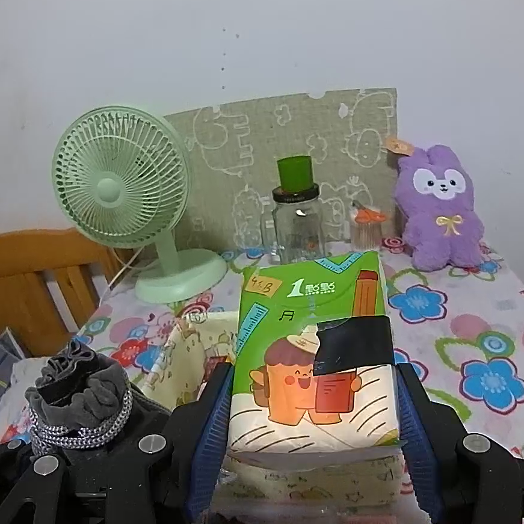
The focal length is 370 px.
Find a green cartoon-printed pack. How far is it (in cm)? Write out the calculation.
Position in the image: (314, 396)
Opposite edges: (235, 367), (392, 356)
Size in pixels = sqrt((392 - 235)^2 + (367 - 356)^2) = 157 px
True size: about 4.7 cm
Distance from the camera = focal length * true size / size in pixels = 370 * 4.7 / 157 = 11.1 cm
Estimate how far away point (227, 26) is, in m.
0.523
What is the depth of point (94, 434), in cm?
9.9
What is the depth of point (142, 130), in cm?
41.6
